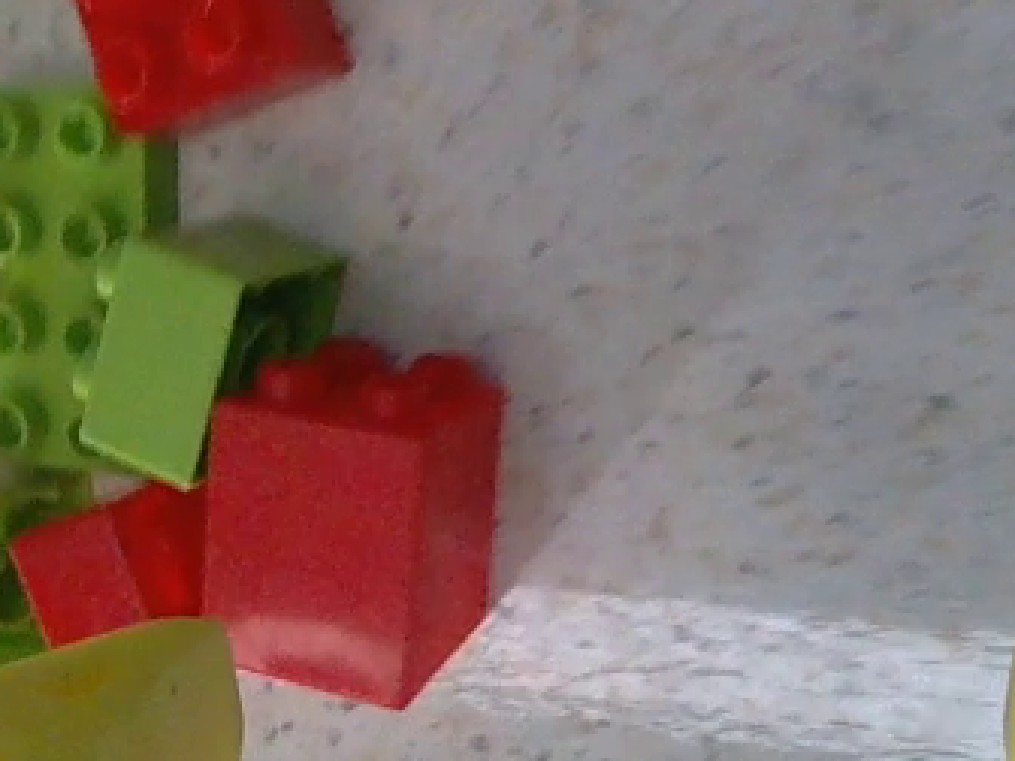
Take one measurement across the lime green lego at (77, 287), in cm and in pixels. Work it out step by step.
Physical size ≈ 6.1 cm
Edges: (77, 86), (77, 466)
Size in pixels = 466 - 86 = 380 px
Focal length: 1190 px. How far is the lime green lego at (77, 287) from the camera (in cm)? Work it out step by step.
Distance = focal length × physical size / size in pixels = 1190 × 6.1 / 380 = 19.1 cm
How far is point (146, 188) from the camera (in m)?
0.186
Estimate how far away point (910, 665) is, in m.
0.171
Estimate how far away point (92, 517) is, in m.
0.169
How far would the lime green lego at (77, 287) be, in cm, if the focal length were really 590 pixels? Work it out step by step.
Distance = focal length × physical size / size in pixels = 590 × 6.1 / 380 = 9.5 cm
